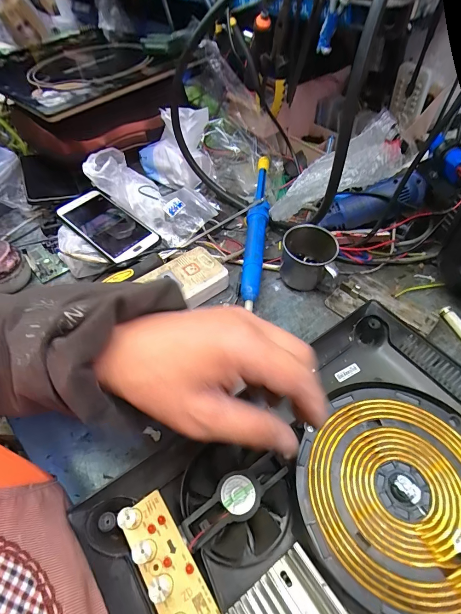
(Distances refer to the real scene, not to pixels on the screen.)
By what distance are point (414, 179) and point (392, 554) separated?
0.430 m

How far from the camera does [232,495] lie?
26.9cm

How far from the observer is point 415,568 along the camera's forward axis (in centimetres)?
23.4

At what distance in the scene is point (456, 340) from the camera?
15.58 inches

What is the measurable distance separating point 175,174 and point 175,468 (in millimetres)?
452

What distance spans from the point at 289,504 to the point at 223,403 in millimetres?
159

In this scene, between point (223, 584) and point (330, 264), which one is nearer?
point (223, 584)

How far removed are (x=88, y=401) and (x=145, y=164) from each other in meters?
0.508

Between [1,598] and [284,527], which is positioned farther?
[284,527]

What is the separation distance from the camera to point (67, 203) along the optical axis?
0.497 metres

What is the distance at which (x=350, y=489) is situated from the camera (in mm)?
263

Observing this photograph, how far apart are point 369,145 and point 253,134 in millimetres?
232

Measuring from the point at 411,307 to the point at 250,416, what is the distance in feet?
1.056

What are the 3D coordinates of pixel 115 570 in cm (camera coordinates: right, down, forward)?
(-8.8, 20.3, 25.1)

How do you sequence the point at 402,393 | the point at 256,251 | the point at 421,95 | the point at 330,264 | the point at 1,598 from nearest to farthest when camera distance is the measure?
the point at 1,598, the point at 402,393, the point at 330,264, the point at 256,251, the point at 421,95

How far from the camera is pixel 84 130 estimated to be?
503mm

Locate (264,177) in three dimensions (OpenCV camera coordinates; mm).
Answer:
(60, -227, 573)

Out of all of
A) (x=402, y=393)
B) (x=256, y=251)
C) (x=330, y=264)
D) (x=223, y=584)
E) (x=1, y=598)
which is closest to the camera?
(x=1, y=598)

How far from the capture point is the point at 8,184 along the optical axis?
538 mm

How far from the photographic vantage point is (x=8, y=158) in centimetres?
53.5

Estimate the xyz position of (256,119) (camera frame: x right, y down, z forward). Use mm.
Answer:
(46, -324, 564)

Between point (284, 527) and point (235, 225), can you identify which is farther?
point (235, 225)

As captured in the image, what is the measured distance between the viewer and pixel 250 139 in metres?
0.602
